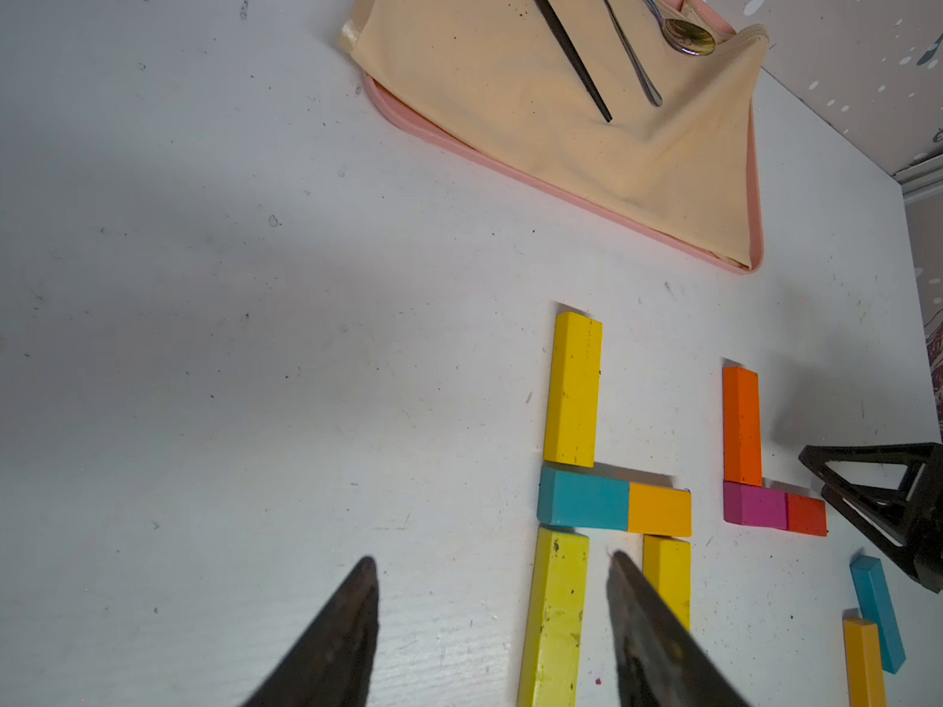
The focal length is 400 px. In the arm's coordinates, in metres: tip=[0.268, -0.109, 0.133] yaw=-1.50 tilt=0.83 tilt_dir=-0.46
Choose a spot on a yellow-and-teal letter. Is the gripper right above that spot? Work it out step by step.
Yellow-and-teal letter: pixel (580, 502)
Where the gripper would land: (373, 503)
Offset right in the image: about 0.119 m
Offset up in the image: about -0.005 m
Image right, in the arm's axes = (cos(yaw), sin(yaw)) = (cos(-1.50), sin(-1.50)) = (0.071, -0.997)
Image up, in the arm's axes = (-sin(yaw), cos(yaw)) = (0.997, 0.071)
Move = offset right * image right + offset up * image up = 0.119 * (0.071, -0.997) + (-0.005) * (0.997, 0.071) = (0.003, -0.119) m
New position = tip + move = (0.268, -0.109) + (0.003, -0.119) = (0.271, -0.228) m
Distance to move = sqrt(0.003^2 + (-0.119)^2) = 0.119 m
Lined up (within 0.02 m)? 0.119 >= 0.02, so no
